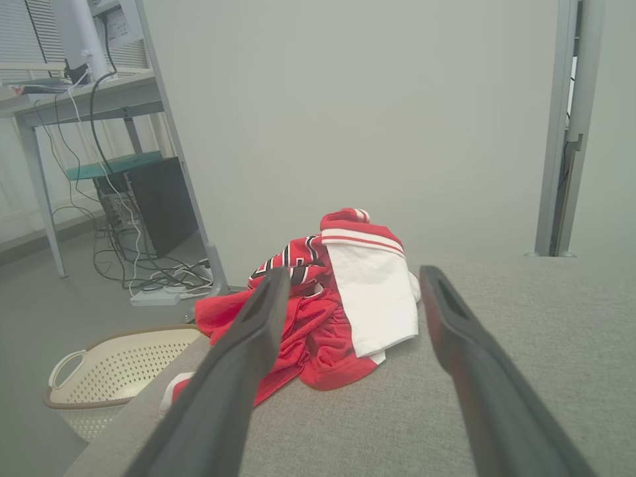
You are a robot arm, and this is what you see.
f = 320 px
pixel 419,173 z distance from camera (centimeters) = 75
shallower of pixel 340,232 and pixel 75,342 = pixel 340,232
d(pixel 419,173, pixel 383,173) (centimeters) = 9
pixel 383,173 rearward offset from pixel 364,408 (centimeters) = 55
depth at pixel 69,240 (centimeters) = 258
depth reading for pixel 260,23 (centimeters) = 78
